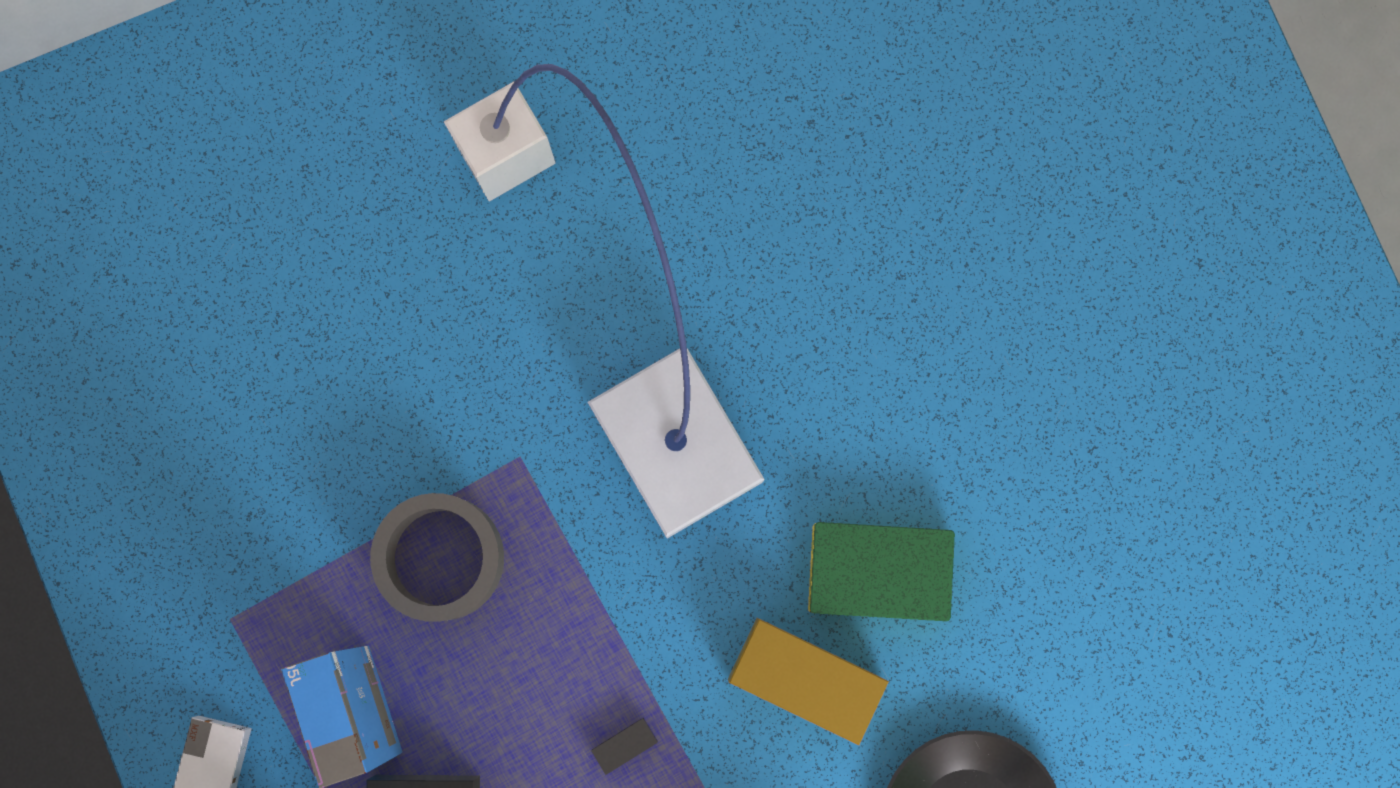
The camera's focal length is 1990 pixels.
The sponge near (881, 571) is roughly 0.07 m across.
Measured along its longest side, the sponge near (881, 571) is about 0.11 m.
Relative to the camera, the sponge near (881, 571) sits at a depth of 1.57 m.
